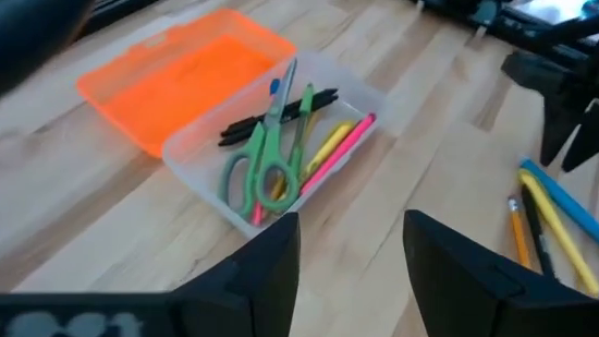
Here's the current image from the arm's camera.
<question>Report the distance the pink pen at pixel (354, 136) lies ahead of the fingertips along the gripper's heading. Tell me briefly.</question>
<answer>Around 0.266 meters to go.</answer>
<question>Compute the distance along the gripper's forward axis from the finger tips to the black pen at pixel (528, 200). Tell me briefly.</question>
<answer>0.243 meters more.</answer>
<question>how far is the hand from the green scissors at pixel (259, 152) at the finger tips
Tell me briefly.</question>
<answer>Approximately 0.244 meters.</answer>
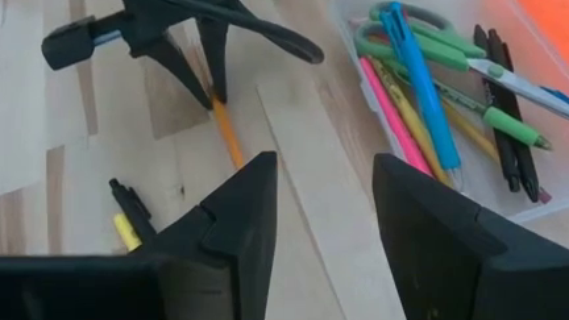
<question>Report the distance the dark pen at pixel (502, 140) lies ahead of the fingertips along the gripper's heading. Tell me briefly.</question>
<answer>Around 0.157 meters to go.</answer>
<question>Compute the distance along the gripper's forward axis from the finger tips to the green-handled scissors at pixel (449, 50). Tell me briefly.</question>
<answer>0.212 meters more.</answer>
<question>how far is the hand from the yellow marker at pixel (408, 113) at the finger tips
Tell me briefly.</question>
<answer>Approximately 0.214 meters.</answer>
